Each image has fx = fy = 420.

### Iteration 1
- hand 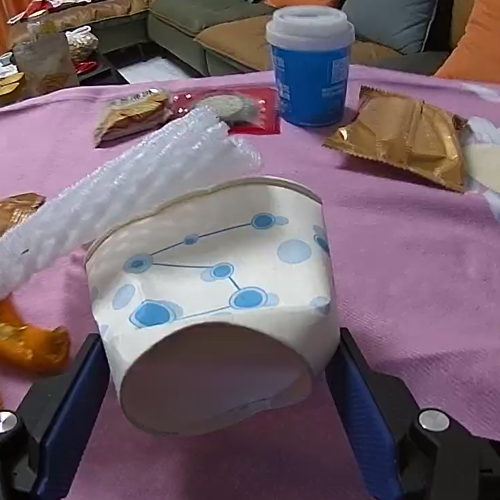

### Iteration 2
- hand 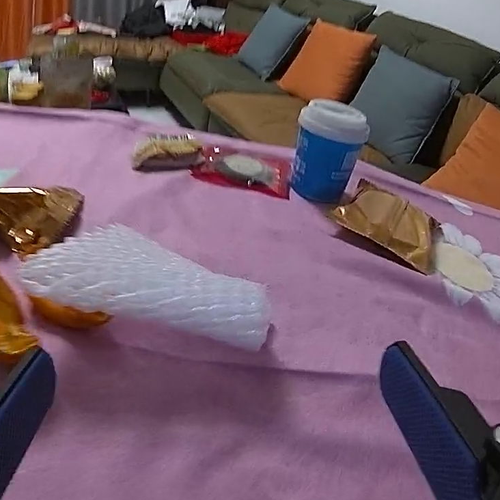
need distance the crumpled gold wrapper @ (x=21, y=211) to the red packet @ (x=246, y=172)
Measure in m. 0.192 m
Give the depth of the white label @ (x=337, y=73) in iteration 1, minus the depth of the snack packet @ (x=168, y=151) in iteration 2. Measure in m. -0.096 m
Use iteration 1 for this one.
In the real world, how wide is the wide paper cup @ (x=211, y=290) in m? 0.061 m
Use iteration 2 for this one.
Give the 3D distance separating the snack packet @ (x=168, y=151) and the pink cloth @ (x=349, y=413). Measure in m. 0.252 m
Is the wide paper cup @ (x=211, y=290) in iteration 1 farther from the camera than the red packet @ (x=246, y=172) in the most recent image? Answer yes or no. No
